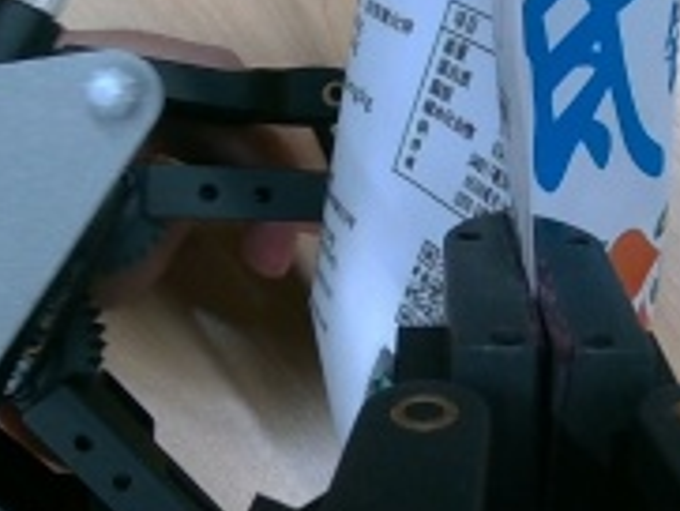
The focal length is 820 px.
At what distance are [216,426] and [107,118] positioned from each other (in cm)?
14.9

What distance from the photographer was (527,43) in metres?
0.104

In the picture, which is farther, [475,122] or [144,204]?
[144,204]

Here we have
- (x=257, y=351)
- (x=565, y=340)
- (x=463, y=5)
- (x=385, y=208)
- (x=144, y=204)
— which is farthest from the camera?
(x=257, y=351)

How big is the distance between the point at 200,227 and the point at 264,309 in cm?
3.2

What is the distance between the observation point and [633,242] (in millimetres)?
134

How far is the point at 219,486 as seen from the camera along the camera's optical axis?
252 millimetres

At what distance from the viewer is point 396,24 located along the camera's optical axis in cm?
11.9

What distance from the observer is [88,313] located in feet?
0.533

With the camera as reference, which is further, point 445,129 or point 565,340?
point 445,129

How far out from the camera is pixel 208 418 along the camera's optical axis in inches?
9.99

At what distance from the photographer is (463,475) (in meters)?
0.064

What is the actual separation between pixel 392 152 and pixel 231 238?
13.3 cm

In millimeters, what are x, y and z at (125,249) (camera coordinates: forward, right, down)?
(160, -39, -1)

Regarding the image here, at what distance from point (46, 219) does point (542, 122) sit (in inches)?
2.80

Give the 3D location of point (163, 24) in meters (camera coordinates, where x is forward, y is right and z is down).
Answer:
(0.262, -0.054, -0.072)

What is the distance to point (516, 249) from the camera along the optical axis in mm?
101

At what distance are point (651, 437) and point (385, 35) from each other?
75 millimetres

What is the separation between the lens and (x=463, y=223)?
0.115m

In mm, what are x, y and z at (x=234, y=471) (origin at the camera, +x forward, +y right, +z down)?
(251, -31, 65)

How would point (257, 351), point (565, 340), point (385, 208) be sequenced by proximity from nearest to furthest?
point (565, 340) < point (385, 208) < point (257, 351)

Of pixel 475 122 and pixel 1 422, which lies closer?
pixel 475 122
